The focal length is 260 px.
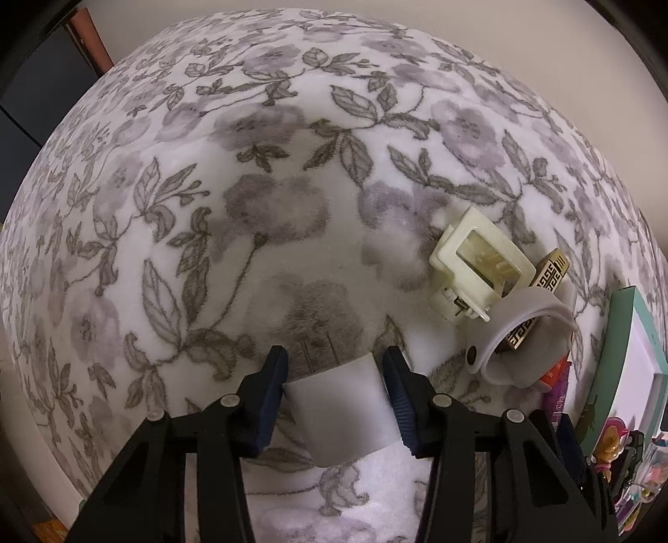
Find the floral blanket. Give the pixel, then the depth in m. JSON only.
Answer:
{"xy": [209, 209], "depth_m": 0.139}

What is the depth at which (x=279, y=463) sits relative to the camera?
111mm

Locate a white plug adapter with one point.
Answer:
(342, 412)

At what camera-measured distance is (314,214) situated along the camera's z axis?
0.138 m

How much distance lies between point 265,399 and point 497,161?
209mm

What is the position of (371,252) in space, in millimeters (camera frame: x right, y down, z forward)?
(20, -18, 133)

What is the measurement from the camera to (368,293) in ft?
0.424

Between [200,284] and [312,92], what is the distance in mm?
166

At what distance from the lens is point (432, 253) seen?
12.2cm

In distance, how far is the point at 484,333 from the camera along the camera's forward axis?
10.2 cm

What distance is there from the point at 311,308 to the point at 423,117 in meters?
0.161

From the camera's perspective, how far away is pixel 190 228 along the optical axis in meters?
0.137

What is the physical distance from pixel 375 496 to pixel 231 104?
293mm

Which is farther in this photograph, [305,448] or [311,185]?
[311,185]

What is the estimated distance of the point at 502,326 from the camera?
9.3 centimetres

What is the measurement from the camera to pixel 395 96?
159mm

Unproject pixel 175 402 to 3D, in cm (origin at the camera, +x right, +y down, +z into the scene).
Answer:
(-9.0, 6.6, 11.6)

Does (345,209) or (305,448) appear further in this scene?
(345,209)

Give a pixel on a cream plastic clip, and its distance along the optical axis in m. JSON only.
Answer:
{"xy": [480, 267], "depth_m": 0.127}

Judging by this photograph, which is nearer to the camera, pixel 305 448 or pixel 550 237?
pixel 305 448
